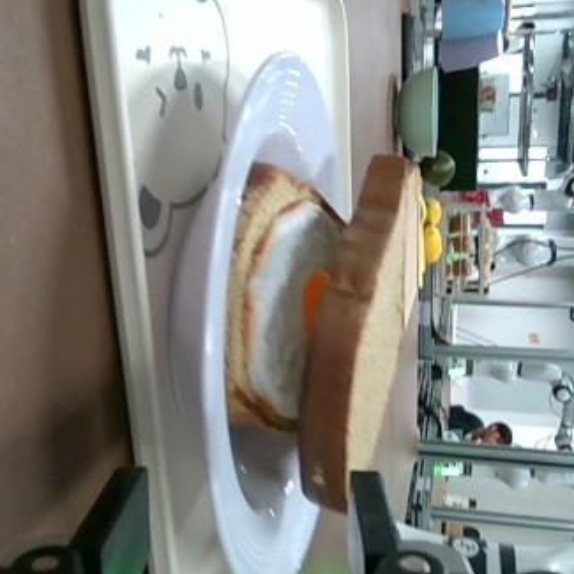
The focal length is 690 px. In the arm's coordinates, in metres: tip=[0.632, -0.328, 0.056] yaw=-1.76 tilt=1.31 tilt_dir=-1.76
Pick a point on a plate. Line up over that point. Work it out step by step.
Plate: at (264, 513)
Where the gripper would land: (37, 504)
Error right in the image ≈ 0.099 m
Error up in the image ≈ -0.044 m
Image right, in the arm's axes = (cos(yaw), sin(yaw)) = (cos(-1.76), sin(-1.76)) = (-0.188, -0.982)
Image up, in the arm's axes = (-sin(yaw), cos(yaw)) = (0.982, -0.188)
Move = error right × image right + error up × image up = 0.099 × (-0.188, -0.982) + (-0.044) × (0.982, -0.188) = (-0.062, -0.089) m
New position = tip + move = (0.632, -0.328) + (-0.062, -0.089) = (0.570, -0.417) m
Length of the move = √((-0.062)² + (-0.089)²) = 0.108 m
Lined up before the move (within 0.02 m)? 0.108 ≥ 0.02, so no
